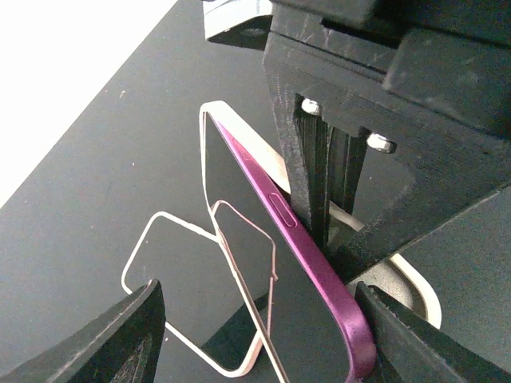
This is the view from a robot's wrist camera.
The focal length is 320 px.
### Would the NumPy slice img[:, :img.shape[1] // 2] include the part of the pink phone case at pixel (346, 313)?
No

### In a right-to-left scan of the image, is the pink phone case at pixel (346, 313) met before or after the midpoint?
Before

